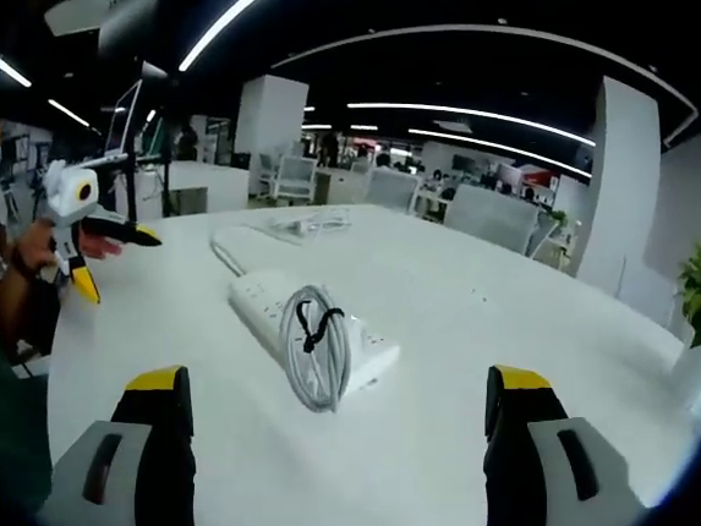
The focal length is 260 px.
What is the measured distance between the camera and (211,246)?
0.463m

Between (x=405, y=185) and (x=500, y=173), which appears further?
(x=500, y=173)

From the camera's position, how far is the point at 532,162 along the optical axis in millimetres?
3477

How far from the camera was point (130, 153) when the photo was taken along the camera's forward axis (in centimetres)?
60.6

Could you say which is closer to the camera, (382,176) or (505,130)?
(382,176)

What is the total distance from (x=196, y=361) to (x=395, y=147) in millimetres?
5373

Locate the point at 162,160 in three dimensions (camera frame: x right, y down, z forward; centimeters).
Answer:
(-120.5, -66.0, 124.6)

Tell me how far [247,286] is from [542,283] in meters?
0.715

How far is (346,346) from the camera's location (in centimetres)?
11.5

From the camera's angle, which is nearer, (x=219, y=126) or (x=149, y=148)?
(x=149, y=148)

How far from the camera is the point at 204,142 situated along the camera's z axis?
3.922m

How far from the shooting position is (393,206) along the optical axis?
2.037 metres

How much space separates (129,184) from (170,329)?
84.9 cm

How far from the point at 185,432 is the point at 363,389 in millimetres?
173

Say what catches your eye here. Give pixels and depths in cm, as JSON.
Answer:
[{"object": "coil", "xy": [316, 348], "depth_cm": 12.4}, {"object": "strip", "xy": [272, 301], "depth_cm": 27.6}]

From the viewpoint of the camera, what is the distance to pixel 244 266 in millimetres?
402

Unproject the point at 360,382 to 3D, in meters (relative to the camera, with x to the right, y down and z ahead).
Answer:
(0.009, 0.103, 0.208)

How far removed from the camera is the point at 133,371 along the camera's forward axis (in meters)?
0.160
